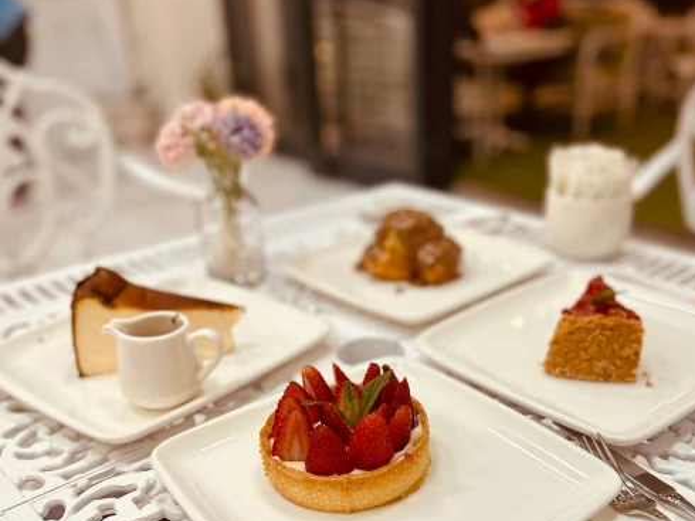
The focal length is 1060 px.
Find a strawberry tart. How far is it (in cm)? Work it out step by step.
Position in the image: (346, 442)
Edges: (260, 450), (427, 432)
Apparent span = √((427 − 260)² + (450 − 432)²) = 168 px
True span ≈ 9.4 cm
Distance = focal length × true span ÷ apparent span = 1060 × 9.4 ÷ 168 = 59.3 cm
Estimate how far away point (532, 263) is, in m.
0.91
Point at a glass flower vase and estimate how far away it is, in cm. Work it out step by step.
Position in the image: (233, 237)
Edges: (219, 192), (244, 286)
Apparent span = √((244 − 219)² + (286 − 192)²) = 97 px
True span ≈ 8.2 cm
Distance = focal length × true span ÷ apparent span = 1060 × 8.2 ÷ 97 = 89.6 cm
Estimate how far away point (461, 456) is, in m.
0.63
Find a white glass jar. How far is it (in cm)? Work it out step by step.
Position in the image: (587, 225)
Edges: (546, 225), (630, 226)
Apparent span = √((630 − 546)² + (226 − 225)²) = 84 px
True span ≈ 7.3 cm
Distance = focal length × true span ÷ apparent span = 1060 × 7.3 ÷ 84 = 92.1 cm
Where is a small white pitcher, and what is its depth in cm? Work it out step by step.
Position in the image: (162, 358)
Edges: (118, 351), (214, 368)
Apparent span = √((214 − 118)² + (368 − 351)²) = 97 px
True span ≈ 6.3 cm
Distance = focal length × true span ÷ apparent span = 1060 × 6.3 ÷ 97 = 68.8 cm
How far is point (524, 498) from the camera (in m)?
0.59
